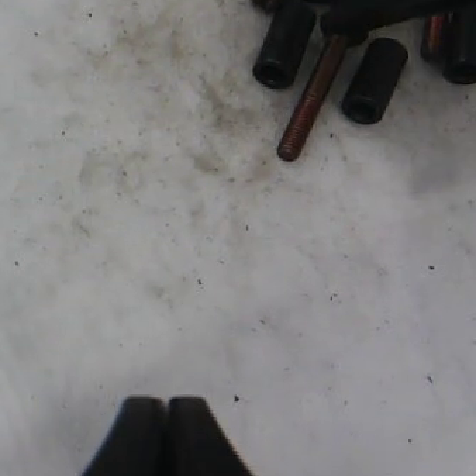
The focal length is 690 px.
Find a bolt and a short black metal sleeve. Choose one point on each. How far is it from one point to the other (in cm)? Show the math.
Bolt: at (307, 111), depth ~ 28.9 cm
Short black metal sleeve: at (369, 92), depth ~ 28.9 cm
Offset in the image plane ~ 2.7 cm
Depth offset = 28.9 - 28.9 = 0.0 cm
Total distance = sqrt(offset in the image plane**2 + depth offset**2) = sqrt(2.7**2 + 0.0**2) = 2.7 cm
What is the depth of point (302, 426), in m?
0.257
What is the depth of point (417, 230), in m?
0.291
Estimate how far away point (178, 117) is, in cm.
28.5
